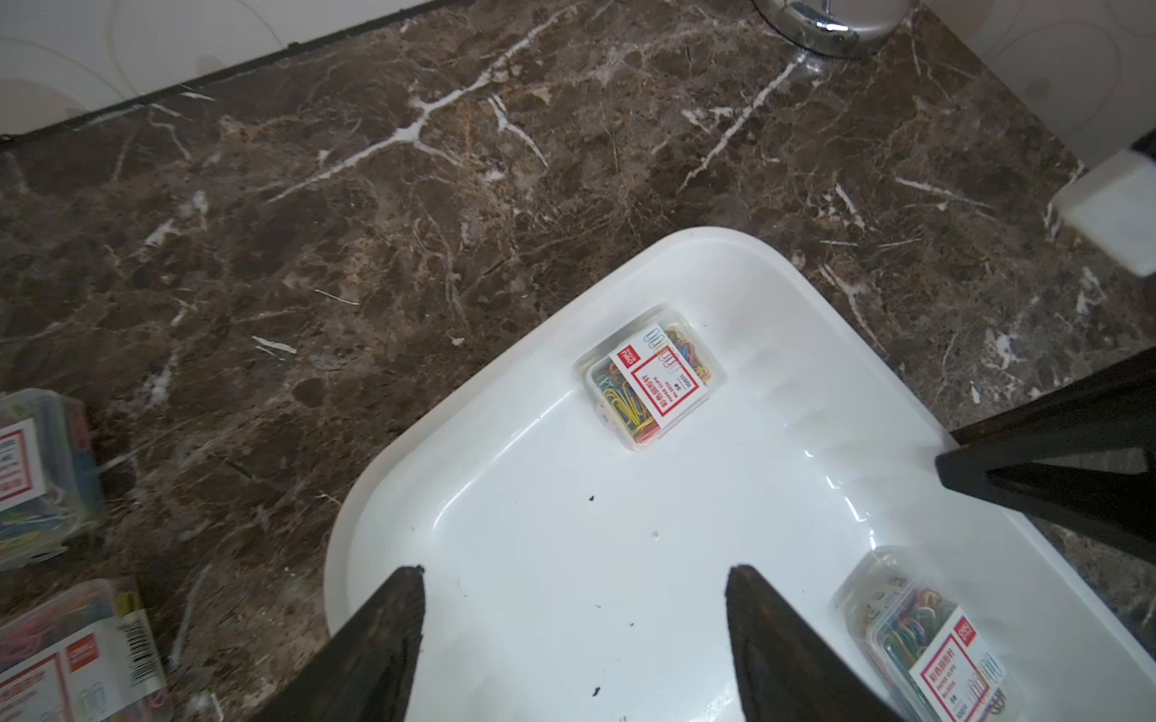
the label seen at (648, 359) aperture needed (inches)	1.3
